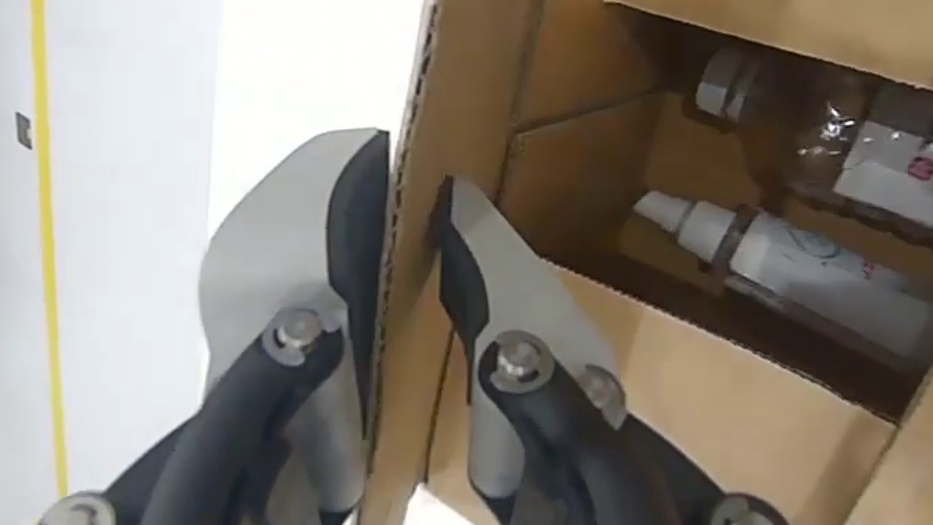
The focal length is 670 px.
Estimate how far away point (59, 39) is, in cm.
194.8
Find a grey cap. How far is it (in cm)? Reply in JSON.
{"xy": [735, 88], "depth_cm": 28.6}
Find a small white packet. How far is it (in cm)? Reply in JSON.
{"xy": [918, 174], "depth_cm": 22.9}
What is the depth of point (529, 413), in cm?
8.3
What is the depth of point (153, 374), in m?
2.032
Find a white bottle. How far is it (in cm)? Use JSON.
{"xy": [803, 277], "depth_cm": 27.7}
